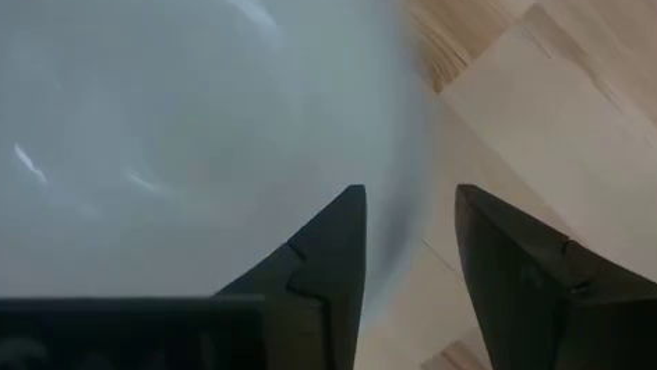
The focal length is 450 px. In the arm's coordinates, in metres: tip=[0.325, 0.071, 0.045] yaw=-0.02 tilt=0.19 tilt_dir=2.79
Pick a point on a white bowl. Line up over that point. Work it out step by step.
White bowl: at (165, 63)
Spot straight below the gripper: (425, 132)
Error right in the picture ≈ -0.087 m
Error up in the picture ≈ 0.024 m
Picture right, in the arm's axes = (cos(yaw), sin(yaw)) = (cos(-0.02), sin(-0.02)) = (1.000, -0.020)
Picture up, in the arm's axes = (-sin(yaw), cos(yaw)) = (0.020, 1.000)
Move = error right × picture right + error up × picture up = -0.087 × (1.000, -0.020) + 0.024 × (0.020, 1.000) = (-0.087, 0.026) m
Target = tip + move = (0.325, 0.071) + (-0.087, 0.026) = (0.238, 0.097) m
Length of the move = √((-0.087)² + 0.026²) = 0.091 m
Lined up to begin with (within 0.02 m)? 0.091 ≥ 0.02, so no
